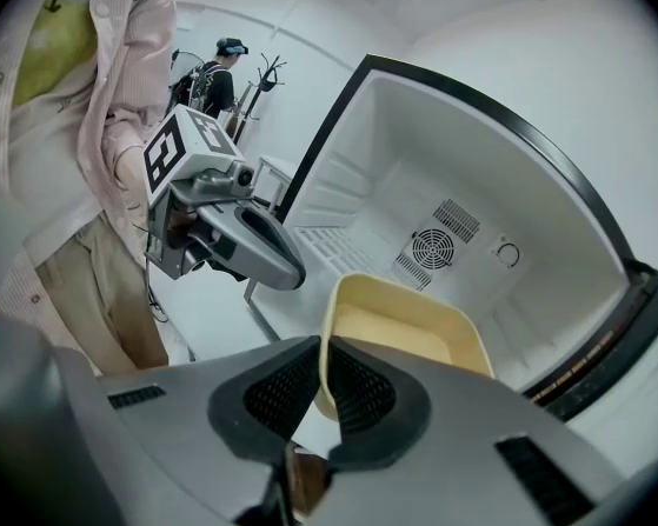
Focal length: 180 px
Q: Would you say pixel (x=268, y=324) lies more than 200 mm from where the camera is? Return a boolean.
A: True
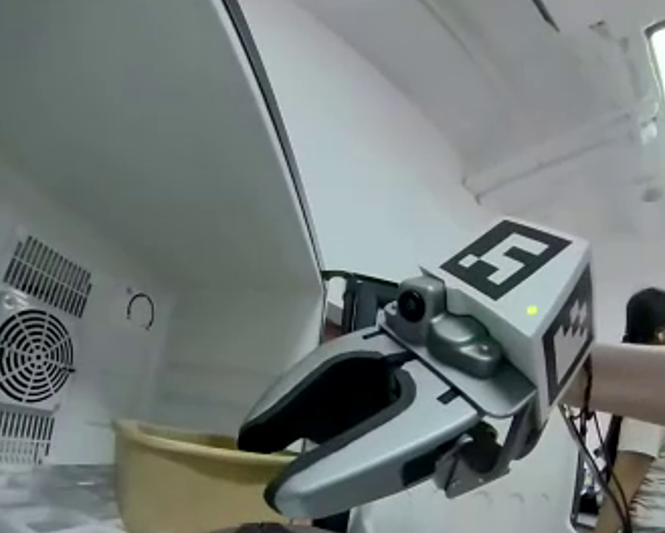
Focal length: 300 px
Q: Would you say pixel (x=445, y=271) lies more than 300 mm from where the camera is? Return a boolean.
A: False
